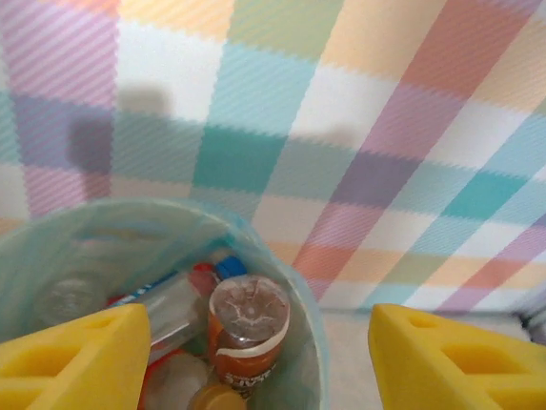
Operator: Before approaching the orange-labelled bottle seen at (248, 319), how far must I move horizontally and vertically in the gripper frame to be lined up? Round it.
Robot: left 1cm and down 13cm
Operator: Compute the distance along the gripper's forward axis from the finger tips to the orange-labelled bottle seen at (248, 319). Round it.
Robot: 12cm
